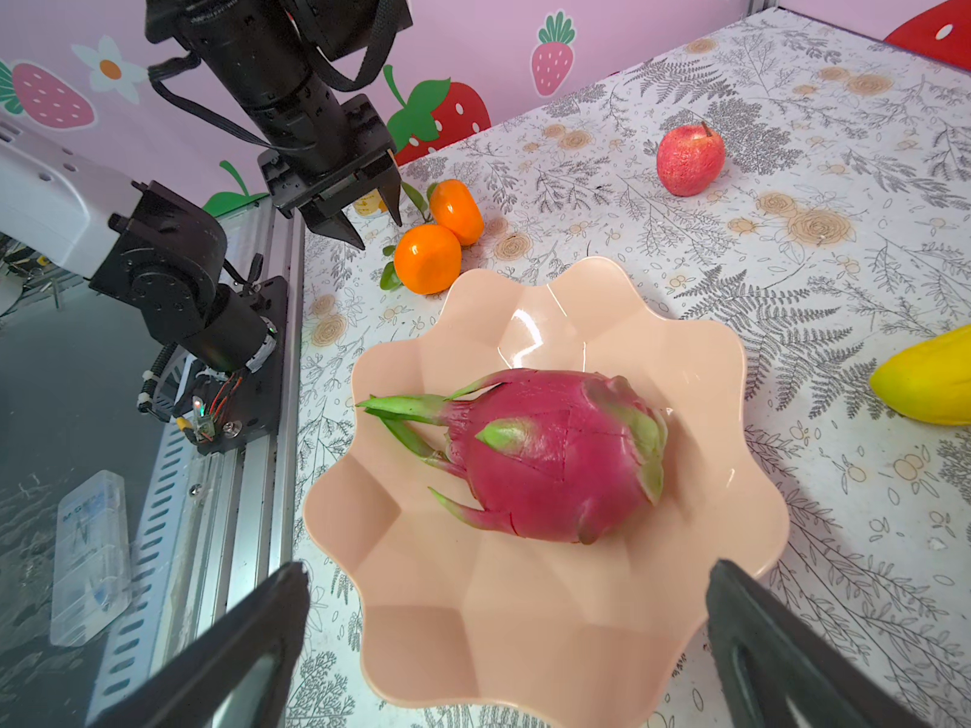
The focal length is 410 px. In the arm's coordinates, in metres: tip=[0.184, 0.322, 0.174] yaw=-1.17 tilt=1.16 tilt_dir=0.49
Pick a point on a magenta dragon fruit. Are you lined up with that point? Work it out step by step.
Magenta dragon fruit: pixel (556, 441)
Where the gripper would land if it went straight down: (558, 646)
Gap right in the picture ~ 0.011 m
Gap up in the picture ~ 0.069 m
Picture right, in the arm's axes = (cos(yaw), sin(yaw)) = (cos(-1.17), sin(-1.17)) = (0.390, -0.921)
Picture up, in the arm's axes = (-sin(yaw), cos(yaw)) = (0.921, 0.390)
Move = gap right * picture right + gap up * picture up = 0.011 * (0.390, -0.921) + 0.069 * (0.921, 0.390) = (0.068, 0.017) m
Goal = tip + move = (0.184, 0.322) + (0.068, 0.017) = (0.252, 0.339) m
Length of the move = sqrt(0.068**2 + 0.017**2) = 0.070 m
Lined up (within 0.02 m)? 0.070 >= 0.02, so no
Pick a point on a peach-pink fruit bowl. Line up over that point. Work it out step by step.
Peach-pink fruit bowl: pixel (556, 630)
Where the gripper would land if it went straight down: (558, 646)
Gap right in the picture ~ -0.001 m
Gap up in the picture ~ 0.007 m
Picture right, in the arm's axes = (cos(yaw), sin(yaw)) = (cos(-1.17), sin(-1.17)) = (0.390, -0.921)
Picture up, in the arm's axes = (-sin(yaw), cos(yaw)) = (0.921, 0.390)
Move = gap right * picture right + gap up * picture up = -0.001 * (0.390, -0.921) + 0.007 * (0.921, 0.390) = (0.006, 0.004) m
Goal = tip + move = (0.184, 0.322) + (0.006, 0.004) = (0.190, 0.326) m
Length of the move = sqrt(0.006**2 + 0.004**2) = 0.007 m
Lined up already (within 0.02 m)? 0.007 < 0.02, so yes
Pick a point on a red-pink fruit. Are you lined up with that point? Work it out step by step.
Red-pink fruit: pixel (693, 145)
Where the gripper would land if it went straight down: (558, 646)
Gap right in the picture ~ 0.152 m
Gap up in the picture ~ 0.335 m
Picture right, in the arm's axes = (cos(yaw), sin(yaw)) = (cos(-1.17), sin(-1.17)) = (0.390, -0.921)
Picture up, in the arm's axes = (-sin(yaw), cos(yaw)) = (0.921, 0.390)
Move = gap right * picture right + gap up * picture up = 0.152 * (0.390, -0.921) + 0.335 * (0.921, 0.390) = (0.368, -0.009) m
Goal = tip + move = (0.184, 0.322) + (0.368, -0.009) = (0.552, 0.313) m
Length of the move = sqrt(0.368**2 + (-0.009)**2) = 0.368 m
Lined up (within 0.02 m)? 0.368 >= 0.02, so no
